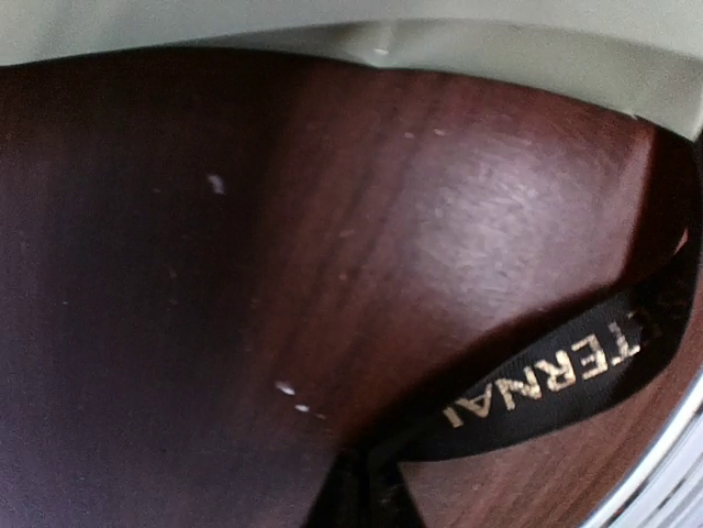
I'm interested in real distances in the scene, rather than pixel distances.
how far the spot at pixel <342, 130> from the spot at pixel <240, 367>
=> Just about 2.4 inches.
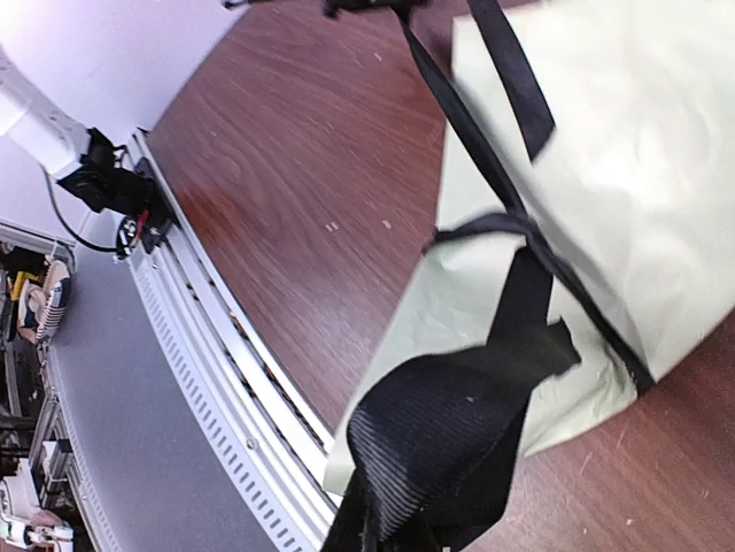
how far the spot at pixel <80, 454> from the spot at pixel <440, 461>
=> Just about 28.6 inches.
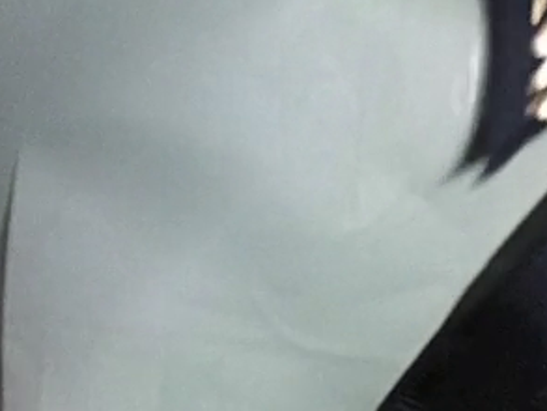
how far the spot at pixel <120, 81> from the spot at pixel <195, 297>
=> Just about 1.0 inches.
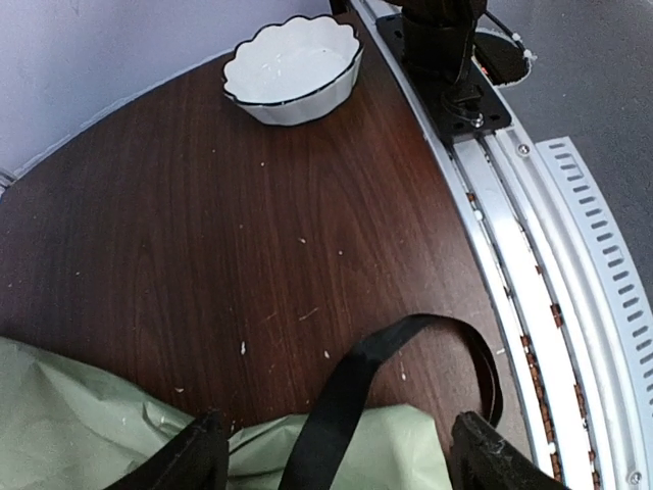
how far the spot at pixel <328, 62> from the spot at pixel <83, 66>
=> Just about 15.0 inches.
